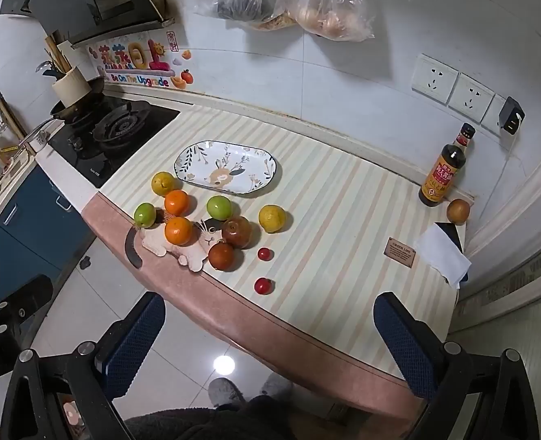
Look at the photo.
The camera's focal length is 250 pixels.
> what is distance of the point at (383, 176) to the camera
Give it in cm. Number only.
62.4
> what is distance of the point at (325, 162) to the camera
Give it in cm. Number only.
65.1
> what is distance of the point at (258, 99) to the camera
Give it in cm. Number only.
70.4
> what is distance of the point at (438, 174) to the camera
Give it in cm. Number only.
48.7
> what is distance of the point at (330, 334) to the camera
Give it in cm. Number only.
42.5
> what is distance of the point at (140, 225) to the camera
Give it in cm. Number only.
54.1
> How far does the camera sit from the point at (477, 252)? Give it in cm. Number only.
47.3
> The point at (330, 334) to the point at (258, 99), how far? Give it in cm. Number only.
65.9
